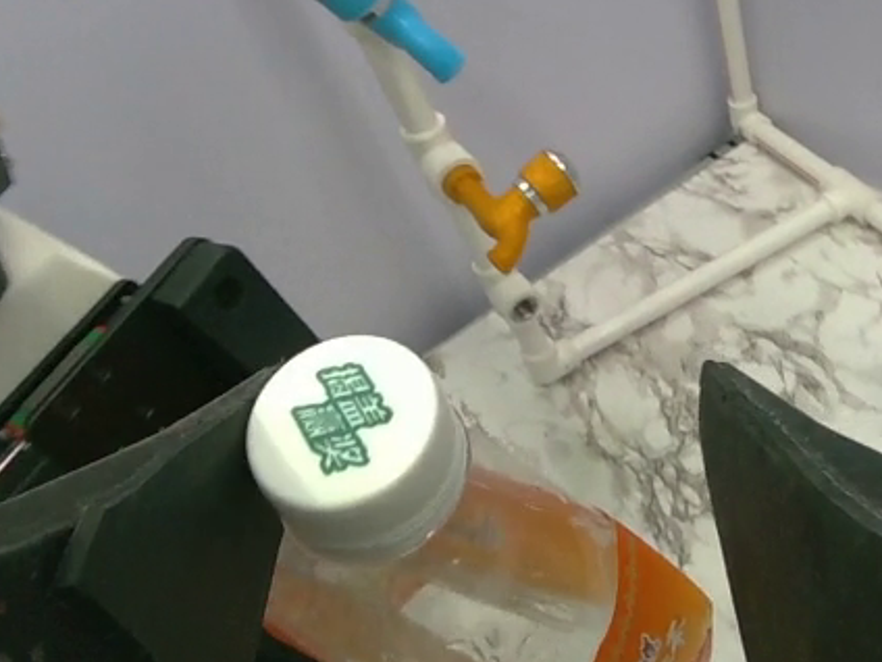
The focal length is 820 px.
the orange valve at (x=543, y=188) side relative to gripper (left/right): right
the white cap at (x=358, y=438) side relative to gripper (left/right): left
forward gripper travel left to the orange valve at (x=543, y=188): 311 mm
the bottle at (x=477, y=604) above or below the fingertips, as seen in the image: below
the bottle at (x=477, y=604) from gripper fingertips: 40 mm
